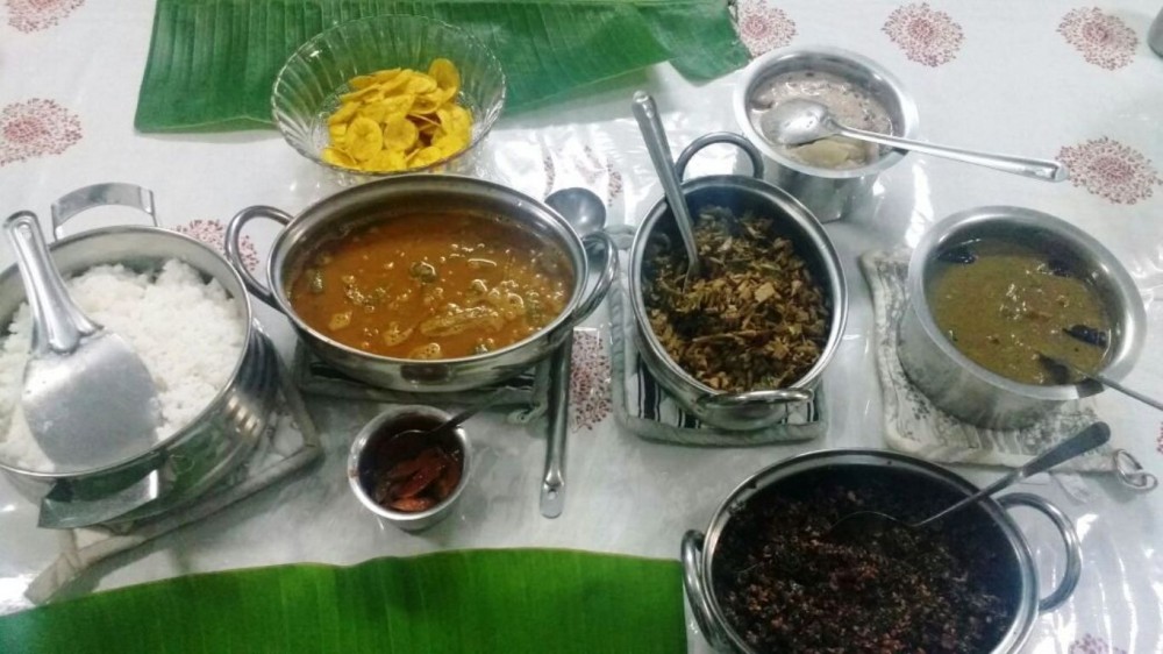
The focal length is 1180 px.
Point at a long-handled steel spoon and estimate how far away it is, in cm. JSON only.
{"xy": [562, 359], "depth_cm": 83.3}
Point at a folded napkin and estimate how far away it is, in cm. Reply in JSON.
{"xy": [236, 487], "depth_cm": 77.3}
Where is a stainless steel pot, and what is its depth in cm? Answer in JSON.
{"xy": [421, 201], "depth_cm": 82.8}
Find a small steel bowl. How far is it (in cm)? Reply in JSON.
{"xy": [978, 381], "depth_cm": 79.3}
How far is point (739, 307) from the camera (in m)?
0.820
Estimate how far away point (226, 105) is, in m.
0.949
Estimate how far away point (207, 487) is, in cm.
76.5
